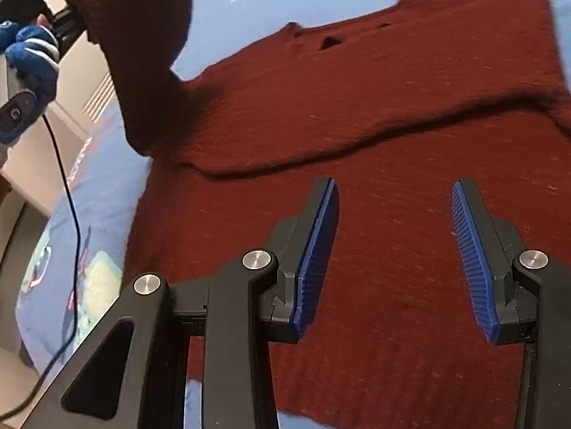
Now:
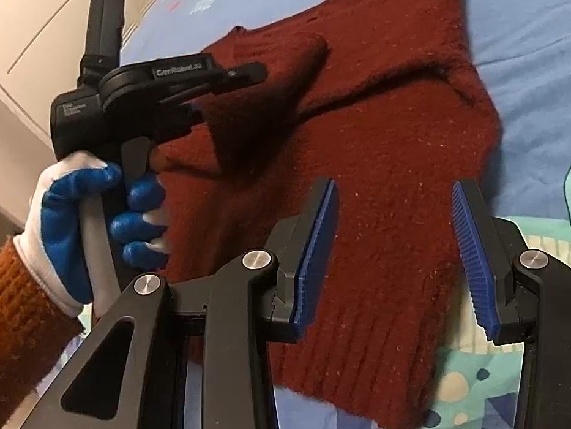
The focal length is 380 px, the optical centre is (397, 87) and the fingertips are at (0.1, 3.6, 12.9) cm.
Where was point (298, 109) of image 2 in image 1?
[376, 127]
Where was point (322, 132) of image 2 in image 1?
[405, 156]
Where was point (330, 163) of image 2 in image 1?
[418, 195]
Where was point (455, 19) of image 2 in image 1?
[554, 45]
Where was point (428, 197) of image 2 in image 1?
[536, 241]
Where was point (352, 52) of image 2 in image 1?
[438, 69]
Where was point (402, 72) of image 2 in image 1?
[501, 99]
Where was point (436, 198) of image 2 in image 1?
[545, 245]
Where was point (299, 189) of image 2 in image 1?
[379, 220]
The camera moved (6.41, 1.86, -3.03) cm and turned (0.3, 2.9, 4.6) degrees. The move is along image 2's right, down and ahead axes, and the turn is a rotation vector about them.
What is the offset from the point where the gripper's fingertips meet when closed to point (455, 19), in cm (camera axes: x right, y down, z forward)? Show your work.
Same point in image 1: (554, 45)
Lens distortion: too large to triangulate
Depth by eye ≈ 35.4 cm
Right of the camera ≈ 5.5 cm
Down from the camera ≈ -6.5 cm
Offset = (right, down, depth) − fingertips = (5.5, -6.5, 35.4) − (0.1, 3.6, 12.9) = (5.4, -10.1, 22.5) cm
If I closed now, would that point be between the fingertips? no
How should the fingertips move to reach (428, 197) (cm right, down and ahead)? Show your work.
Same point in image 1: (536, 241)
Lens distortion: too large to triangulate
Depth by eye ≈ 25.0 cm
Right of the camera ≈ 2.1 cm
Down from the camera ≈ 7.4 cm
Offset = (right, down, depth) − fingertips = (2.1, 7.4, 25.0) − (0.1, 3.6, 12.9) = (2.0, 3.8, 12.1) cm
If I closed now, would that point be between the fingertips? no
